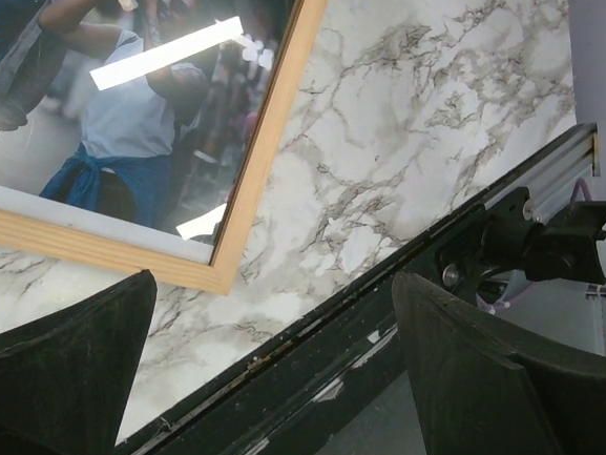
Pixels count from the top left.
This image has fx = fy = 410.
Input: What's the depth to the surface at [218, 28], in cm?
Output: It's about 30 cm away.
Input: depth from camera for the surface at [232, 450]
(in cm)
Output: The camera is 38 cm from the surface at [232, 450].
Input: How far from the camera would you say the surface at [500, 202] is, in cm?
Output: Close to 56 cm.
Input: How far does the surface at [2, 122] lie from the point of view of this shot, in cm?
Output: Somewhere near 24 cm.
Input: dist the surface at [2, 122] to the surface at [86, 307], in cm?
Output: I'd say 20 cm.
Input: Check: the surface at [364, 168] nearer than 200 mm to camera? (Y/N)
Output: N.
